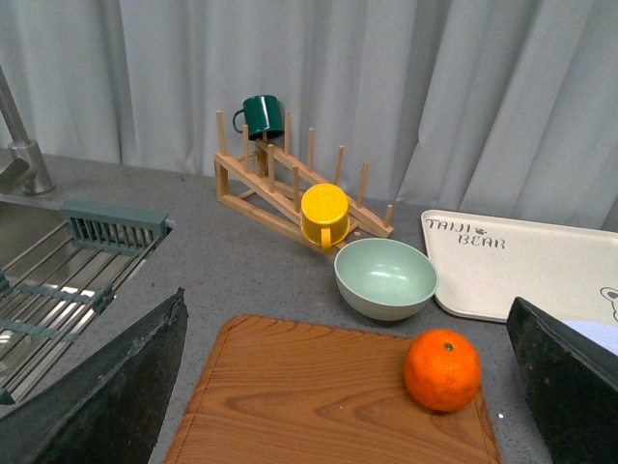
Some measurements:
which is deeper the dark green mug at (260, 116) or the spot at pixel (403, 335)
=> The dark green mug at (260, 116)
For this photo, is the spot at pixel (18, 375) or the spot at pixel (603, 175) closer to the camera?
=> The spot at pixel (18, 375)
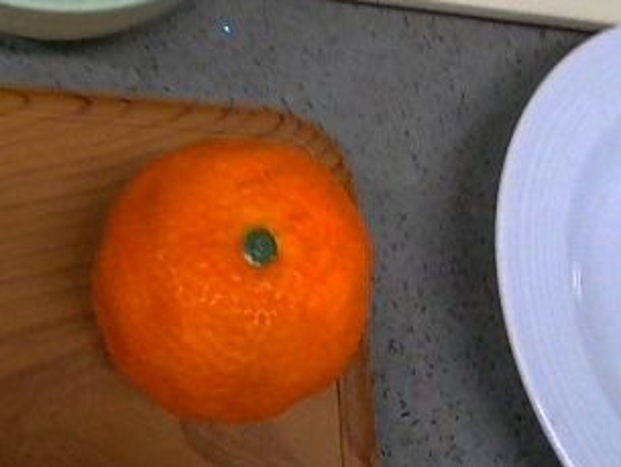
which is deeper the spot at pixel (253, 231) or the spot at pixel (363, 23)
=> The spot at pixel (363, 23)
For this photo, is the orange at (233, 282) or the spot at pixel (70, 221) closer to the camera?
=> The orange at (233, 282)
